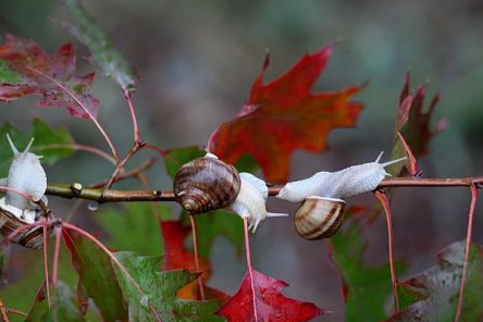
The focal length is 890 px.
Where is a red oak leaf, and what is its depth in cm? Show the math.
Position in the image: (285, 118)
Opposite edges: (221, 158), (359, 86)
Size in pixels = sqrt((359 - 221)^2 + (158 - 86)^2) = 156 px
Real size ≈ 9.2 cm
Depth = focal length * real size / size in pixels = 890 * 9.2 / 156 = 52.5 cm
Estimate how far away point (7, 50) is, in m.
0.46
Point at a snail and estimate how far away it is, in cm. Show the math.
Position in the image: (331, 196)
Opposite edges: (294, 219), (405, 158)
Size in pixels = sqrt((405 - 294)^2 + (219 - 158)^2) = 127 px
Real size ≈ 6.2 cm
Depth = focal length * real size / size in pixels = 890 * 6.2 / 127 = 43.4 cm
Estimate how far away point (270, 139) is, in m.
0.53
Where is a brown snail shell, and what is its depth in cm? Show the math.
Position in the image: (206, 184)
Opposite edges: (174, 192), (239, 177)
Size in pixels = sqrt((239 - 174)^2 + (192 - 177)^2) = 67 px
Real size ≈ 3.2 cm
Depth = focal length * real size / size in pixels = 890 * 3.2 / 67 = 42.5 cm
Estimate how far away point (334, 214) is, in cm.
43.1
